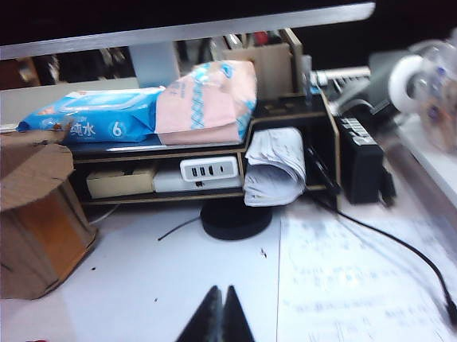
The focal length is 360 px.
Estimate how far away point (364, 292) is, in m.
0.37
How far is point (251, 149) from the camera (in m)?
0.47
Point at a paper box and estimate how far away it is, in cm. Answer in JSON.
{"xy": [32, 223], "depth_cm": 38.1}
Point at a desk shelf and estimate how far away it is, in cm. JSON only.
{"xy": [318, 130], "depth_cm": 57.5}
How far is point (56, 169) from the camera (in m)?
0.38
